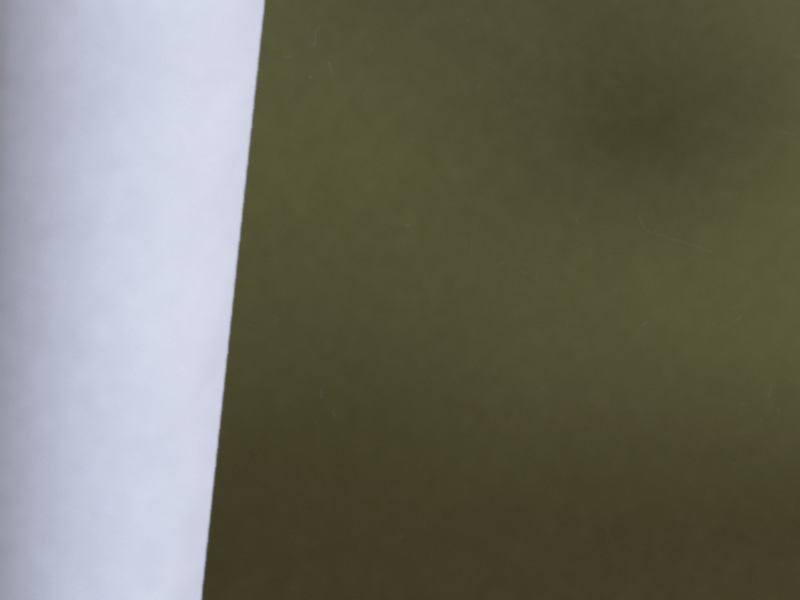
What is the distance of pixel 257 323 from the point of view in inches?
50.63

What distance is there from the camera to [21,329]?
0.633 meters

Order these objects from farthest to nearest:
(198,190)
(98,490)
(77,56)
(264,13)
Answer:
(264,13) → (98,490) → (198,190) → (77,56)

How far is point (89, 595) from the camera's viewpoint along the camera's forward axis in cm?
69.5

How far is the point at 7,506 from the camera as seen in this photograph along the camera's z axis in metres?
0.675

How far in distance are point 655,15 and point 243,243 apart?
24.2 cm

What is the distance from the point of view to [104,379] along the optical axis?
642 millimetres

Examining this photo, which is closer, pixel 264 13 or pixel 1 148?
pixel 1 148

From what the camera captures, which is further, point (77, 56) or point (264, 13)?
point (264, 13)

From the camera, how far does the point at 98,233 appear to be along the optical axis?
0.609 metres

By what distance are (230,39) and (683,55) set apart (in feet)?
1.979

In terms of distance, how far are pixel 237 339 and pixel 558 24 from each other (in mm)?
259

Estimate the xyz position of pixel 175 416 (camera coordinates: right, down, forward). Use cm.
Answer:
(-6.0, 3.1, 66.3)

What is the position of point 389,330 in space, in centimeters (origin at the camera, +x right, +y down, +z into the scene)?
(-0.5, 1.6, 129.1)

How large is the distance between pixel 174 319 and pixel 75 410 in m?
0.037

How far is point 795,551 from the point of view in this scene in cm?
142.3

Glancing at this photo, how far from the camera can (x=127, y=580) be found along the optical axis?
695 mm

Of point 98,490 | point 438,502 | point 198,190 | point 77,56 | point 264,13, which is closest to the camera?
point 77,56

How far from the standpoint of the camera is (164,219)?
0.613 m

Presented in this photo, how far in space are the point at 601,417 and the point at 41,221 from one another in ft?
2.503

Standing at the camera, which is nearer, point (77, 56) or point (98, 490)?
point (77, 56)

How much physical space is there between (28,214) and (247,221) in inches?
24.73

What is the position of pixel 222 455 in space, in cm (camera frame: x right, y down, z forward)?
(-9.7, 8.5, 135.7)
